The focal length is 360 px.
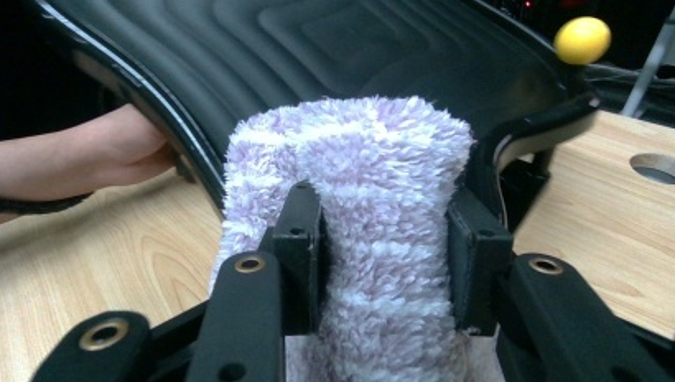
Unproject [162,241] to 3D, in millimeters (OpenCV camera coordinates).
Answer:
(-157, 45, 321)

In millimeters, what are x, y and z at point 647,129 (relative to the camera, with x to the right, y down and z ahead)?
(341, -68, 387)

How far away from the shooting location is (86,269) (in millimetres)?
303

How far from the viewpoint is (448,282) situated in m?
0.08

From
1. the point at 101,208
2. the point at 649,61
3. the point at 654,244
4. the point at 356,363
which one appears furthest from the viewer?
the point at 649,61

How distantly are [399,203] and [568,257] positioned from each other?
250 mm

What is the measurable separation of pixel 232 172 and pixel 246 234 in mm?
21

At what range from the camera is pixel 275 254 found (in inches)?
2.88

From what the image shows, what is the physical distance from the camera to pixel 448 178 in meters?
0.09

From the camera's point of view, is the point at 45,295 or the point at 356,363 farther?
the point at 45,295

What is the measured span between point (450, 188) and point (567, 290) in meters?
0.04

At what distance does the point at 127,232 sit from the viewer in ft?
1.09

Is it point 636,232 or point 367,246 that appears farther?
point 636,232

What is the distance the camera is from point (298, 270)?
7.3 centimetres

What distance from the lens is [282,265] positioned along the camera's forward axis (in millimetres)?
73

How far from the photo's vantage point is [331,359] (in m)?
0.08

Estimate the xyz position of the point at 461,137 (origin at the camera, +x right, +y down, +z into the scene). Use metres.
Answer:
(0.033, -0.014, 0.094)

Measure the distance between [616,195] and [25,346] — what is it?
486mm

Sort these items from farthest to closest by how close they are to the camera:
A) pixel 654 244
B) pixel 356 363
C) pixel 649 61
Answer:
pixel 649 61
pixel 654 244
pixel 356 363

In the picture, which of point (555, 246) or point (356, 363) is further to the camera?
point (555, 246)

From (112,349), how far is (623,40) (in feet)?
6.97

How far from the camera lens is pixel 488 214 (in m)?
0.08

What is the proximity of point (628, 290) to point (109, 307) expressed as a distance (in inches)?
14.84
